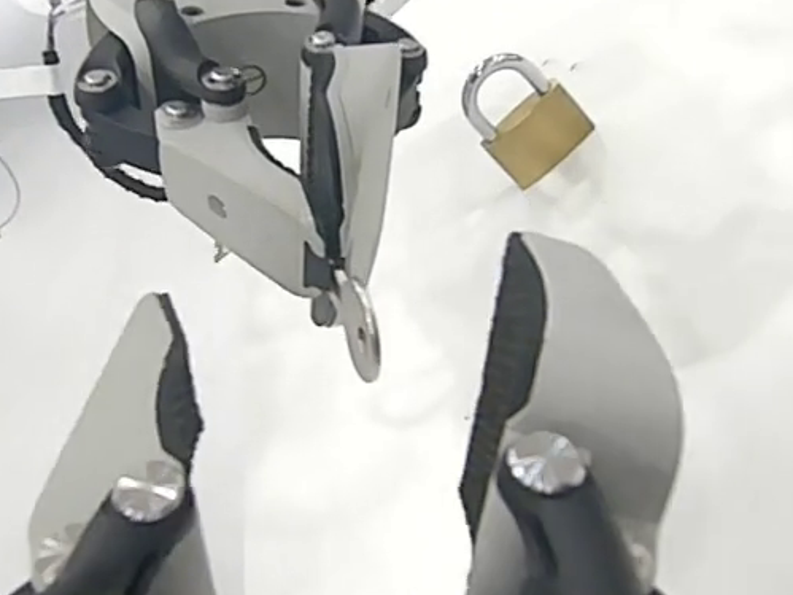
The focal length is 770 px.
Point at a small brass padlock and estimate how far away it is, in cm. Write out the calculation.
Pixel: (547, 121)
Endpoints: (484, 146), (553, 83)
Apparent size = √((553 − 484)² + (146 − 83)²) = 93 px
Physical size ≈ 4.1 cm
Depth = focal length × physical size / apparent size = 770 × 4.1 / 93 = 33.9 cm
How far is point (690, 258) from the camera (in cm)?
27.6
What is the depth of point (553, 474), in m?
0.09
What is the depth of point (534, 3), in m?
0.46
